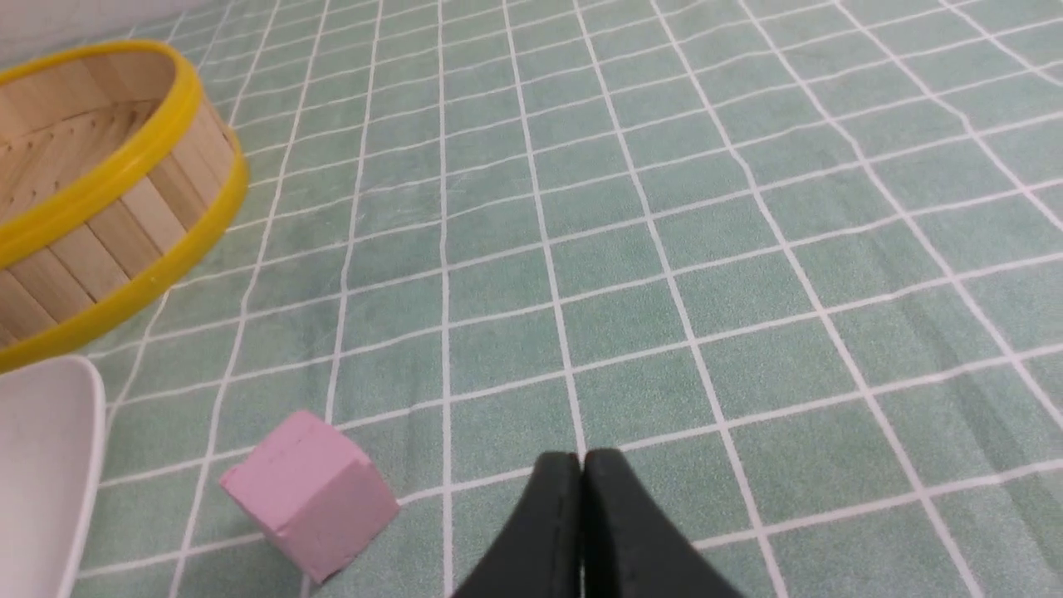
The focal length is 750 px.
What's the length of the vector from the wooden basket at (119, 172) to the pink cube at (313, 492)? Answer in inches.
8.7
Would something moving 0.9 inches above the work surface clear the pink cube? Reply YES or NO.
NO
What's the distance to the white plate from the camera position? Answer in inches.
12.6
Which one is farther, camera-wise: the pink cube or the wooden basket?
wooden basket
